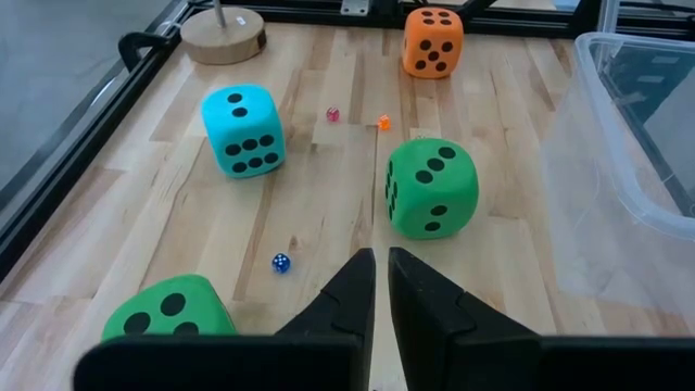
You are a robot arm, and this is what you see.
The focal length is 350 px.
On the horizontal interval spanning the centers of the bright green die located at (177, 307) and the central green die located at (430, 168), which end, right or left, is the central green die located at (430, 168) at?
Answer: right
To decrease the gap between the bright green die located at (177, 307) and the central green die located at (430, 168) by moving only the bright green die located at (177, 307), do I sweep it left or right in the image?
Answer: right
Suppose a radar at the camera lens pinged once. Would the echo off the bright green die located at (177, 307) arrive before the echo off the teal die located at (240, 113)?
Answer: yes
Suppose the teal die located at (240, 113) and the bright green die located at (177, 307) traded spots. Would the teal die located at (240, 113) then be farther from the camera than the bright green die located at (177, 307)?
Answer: no
